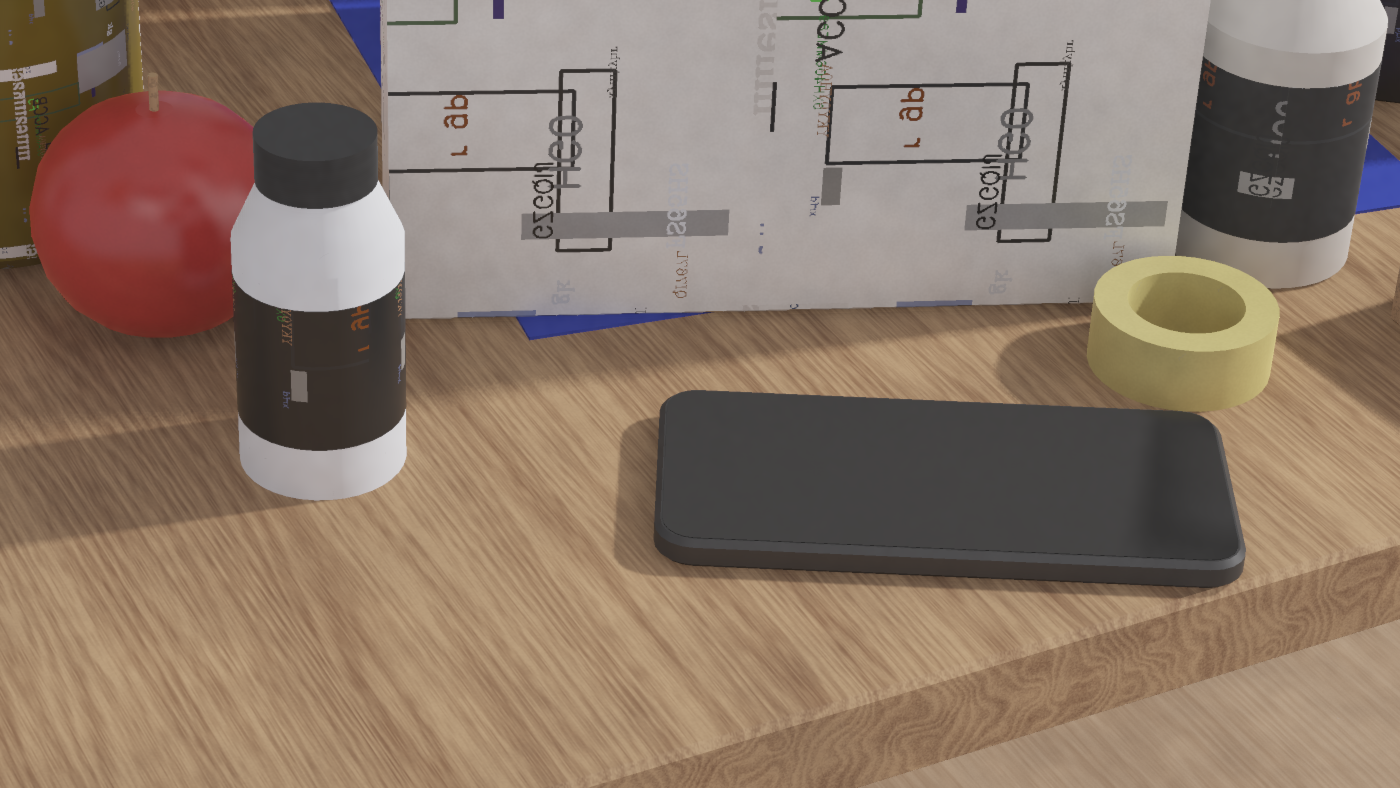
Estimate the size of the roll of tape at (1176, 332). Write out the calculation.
Real size ~ 4.9 cm
Endpoints: (1090, 322), (1274, 345)
Size in pixels = sqrt((1274 - 1090)**2 + (345 - 322)**2) = 185 px
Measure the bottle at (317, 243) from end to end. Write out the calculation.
Real size ~ 10.0 cm
Endpoints: (315, 102), (321, 499)
Size in pixels = sqrt((321 - 315)**2 + (499 - 102)**2) = 397 px
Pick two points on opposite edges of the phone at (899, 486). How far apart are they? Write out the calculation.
Real size ~ 14.6 cm
Endpoints: (656, 476), (1235, 501)
Size in pixels = sqrt((1235 - 656)**2 + (501 - 476)**2) = 580 px
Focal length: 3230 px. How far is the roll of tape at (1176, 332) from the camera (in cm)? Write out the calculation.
Distance from the camera = focal length * real size / size in pixels = 3230 * 4.9 / 185 = 85.6 cm
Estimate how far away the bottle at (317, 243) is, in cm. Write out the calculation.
Distance from the camera = focal length * real size / size in pixels = 3230 * 10.0 / 397 = 81.4 cm
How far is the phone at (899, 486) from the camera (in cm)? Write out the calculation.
Distance from the camera = focal length * real size / size in pixels = 3230 * 14.6 / 580 = 81.3 cm
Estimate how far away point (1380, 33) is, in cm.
88.8
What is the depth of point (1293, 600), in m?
0.81
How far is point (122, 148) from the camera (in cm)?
83.7
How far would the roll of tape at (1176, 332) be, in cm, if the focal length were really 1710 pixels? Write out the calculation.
Distance from the camera = focal length * real size / size in pixels = 1710 * 4.9 / 185 = 45.3 cm
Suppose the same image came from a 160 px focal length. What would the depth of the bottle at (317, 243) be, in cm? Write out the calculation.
Distance from the camera = focal length * real size / size in pixels = 160 * 10.0 / 397 = 4.0 cm
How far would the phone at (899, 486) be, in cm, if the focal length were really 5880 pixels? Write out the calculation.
Distance from the camera = focal length * real size / size in pixels = 5880 * 14.6 / 580 = 148.0 cm
